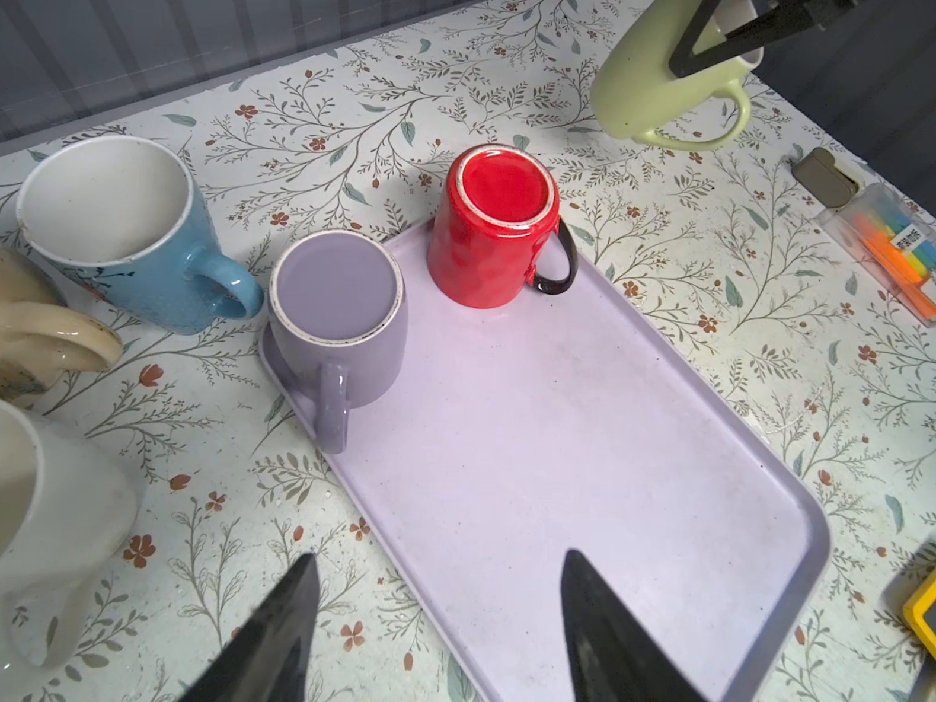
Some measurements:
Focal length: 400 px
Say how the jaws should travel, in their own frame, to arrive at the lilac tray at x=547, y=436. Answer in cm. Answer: 8 to the right, 10 down, 18 forward
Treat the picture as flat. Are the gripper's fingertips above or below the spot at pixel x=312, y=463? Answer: below
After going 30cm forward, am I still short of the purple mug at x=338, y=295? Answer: no
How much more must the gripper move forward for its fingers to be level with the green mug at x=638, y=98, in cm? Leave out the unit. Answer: 31
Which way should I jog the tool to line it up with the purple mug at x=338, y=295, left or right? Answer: left
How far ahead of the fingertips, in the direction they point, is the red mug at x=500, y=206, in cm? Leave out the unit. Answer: 22
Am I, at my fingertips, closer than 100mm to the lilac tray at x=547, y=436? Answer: no
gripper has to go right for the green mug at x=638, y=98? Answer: yes
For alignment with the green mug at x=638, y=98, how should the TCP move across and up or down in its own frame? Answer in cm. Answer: 17 to the right, 11 up
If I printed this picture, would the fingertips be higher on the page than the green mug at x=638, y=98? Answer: no
